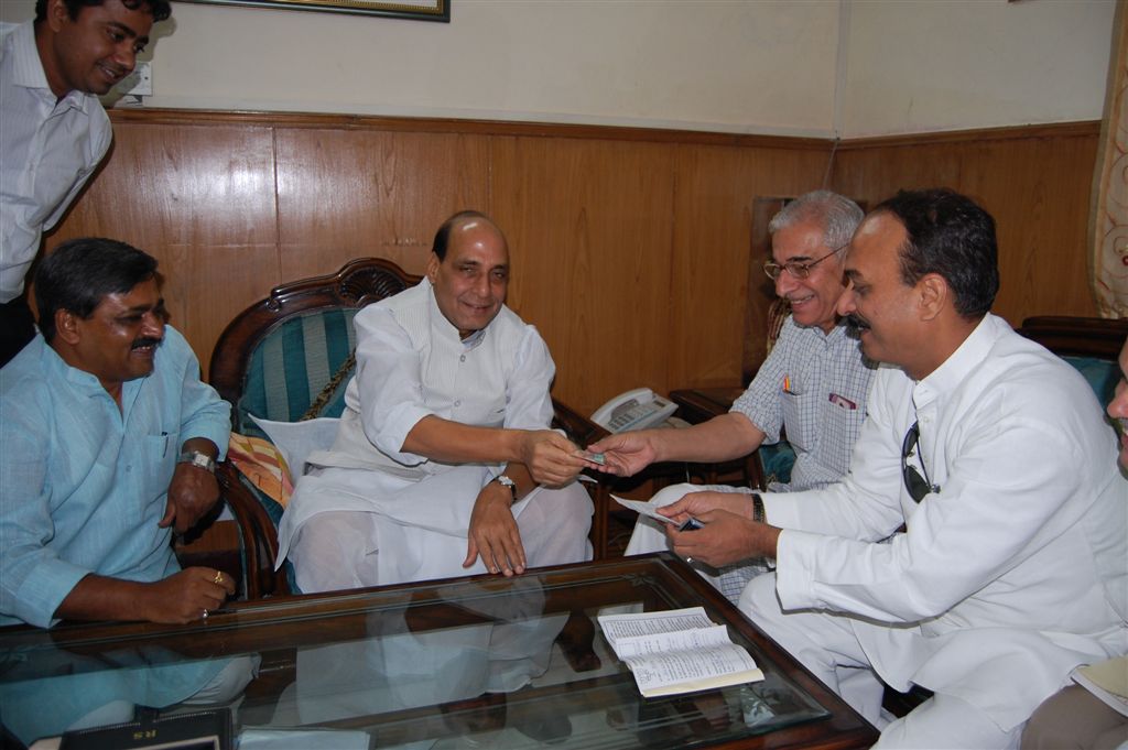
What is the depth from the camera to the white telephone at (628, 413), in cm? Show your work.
Edges: (591, 420), (672, 401)
Physical size across the line of sight: about 35.3 cm
Apparent size = sqrt((672 - 591)^2 + (420 - 401)^2) = 83 px
Focal length: about 790 px
Distance from the camera = focal length * physical size / apparent size = 790 * 35.3 / 83 = 336.0 cm
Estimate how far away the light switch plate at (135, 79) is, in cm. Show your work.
Edges: (115, 89), (152, 89)
Physical size across the line of sight: about 14.0 cm
Apparent size = 152 - 115 = 37 px
Distance from the camera = focal length * physical size / apparent size = 790 * 14.0 / 37 = 298.9 cm
